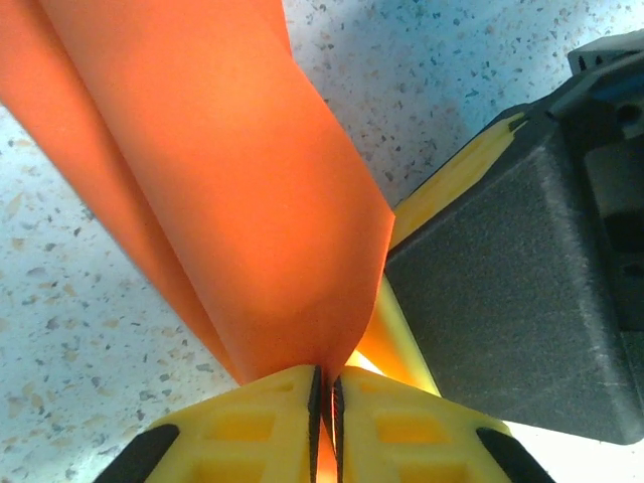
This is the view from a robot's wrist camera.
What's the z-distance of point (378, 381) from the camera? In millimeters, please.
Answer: 78
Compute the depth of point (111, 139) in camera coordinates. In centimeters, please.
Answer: 8.7
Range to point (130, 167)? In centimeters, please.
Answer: 8.6
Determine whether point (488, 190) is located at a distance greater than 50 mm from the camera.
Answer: Yes
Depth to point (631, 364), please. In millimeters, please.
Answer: 67
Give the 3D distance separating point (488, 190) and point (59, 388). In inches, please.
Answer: 4.0
